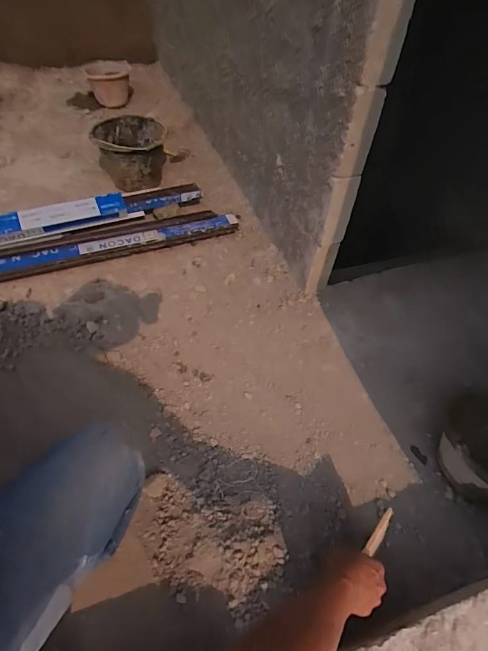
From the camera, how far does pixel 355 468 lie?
89.4cm

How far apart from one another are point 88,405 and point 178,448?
0.257 meters

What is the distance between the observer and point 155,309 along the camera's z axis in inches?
46.30

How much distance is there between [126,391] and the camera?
978mm

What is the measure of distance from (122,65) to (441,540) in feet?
8.073

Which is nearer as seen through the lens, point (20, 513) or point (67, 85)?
point (20, 513)

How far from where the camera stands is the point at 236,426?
0.953m

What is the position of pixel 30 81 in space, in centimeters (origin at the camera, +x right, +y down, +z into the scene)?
(-119.5, -136.4, 214.0)

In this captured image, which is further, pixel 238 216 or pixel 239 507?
pixel 238 216

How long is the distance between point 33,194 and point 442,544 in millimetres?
1779

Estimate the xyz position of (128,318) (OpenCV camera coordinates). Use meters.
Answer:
(-0.345, -0.020, 1.143)

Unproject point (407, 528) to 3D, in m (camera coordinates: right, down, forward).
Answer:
(0.347, 0.430, 0.812)

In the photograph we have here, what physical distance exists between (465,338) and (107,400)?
100.6cm

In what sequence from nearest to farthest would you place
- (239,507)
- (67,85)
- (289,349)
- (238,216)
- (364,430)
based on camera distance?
(239,507)
(364,430)
(289,349)
(238,216)
(67,85)

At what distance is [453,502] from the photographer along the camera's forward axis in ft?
2.757

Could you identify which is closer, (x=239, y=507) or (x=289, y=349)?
(x=239, y=507)

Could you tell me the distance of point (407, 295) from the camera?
1235 millimetres

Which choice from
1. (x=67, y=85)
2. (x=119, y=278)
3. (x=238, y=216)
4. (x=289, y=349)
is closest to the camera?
(x=289, y=349)

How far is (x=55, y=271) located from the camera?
124.6cm

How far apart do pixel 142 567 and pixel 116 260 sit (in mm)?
940

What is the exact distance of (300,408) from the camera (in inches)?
39.38

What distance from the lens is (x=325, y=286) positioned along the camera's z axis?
4.001ft

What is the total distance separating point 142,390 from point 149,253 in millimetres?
594
